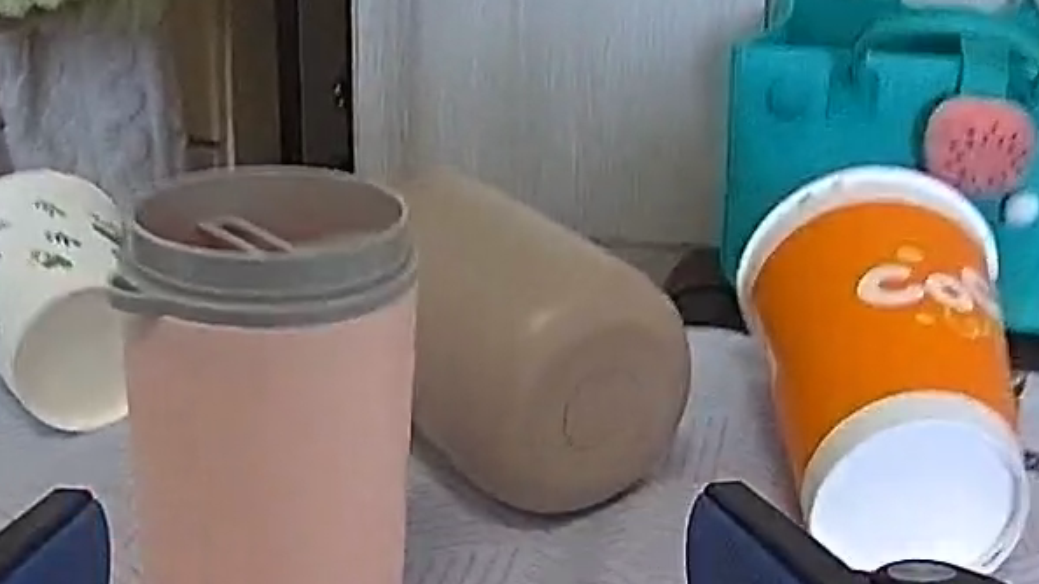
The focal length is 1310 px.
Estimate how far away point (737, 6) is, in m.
1.035
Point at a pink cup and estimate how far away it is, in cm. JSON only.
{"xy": [264, 291], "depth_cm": 24.4}
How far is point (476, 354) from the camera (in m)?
0.356
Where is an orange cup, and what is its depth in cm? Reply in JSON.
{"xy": [866, 282], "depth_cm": 36.1}
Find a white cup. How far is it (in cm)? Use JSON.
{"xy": [21, 266], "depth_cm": 40.9}
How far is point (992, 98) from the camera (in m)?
0.797
